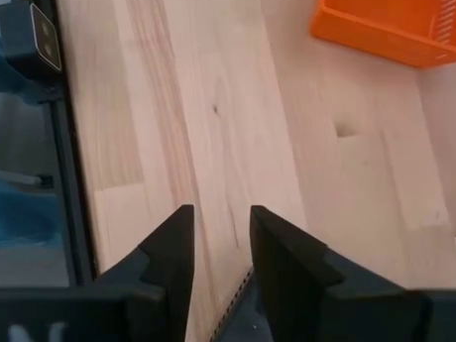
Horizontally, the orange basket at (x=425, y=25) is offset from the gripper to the right.
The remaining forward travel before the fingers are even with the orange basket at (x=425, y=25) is 26.0 centimeters.
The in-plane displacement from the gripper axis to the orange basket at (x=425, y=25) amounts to 22.4 centimeters to the right and 7.4 centimeters up.
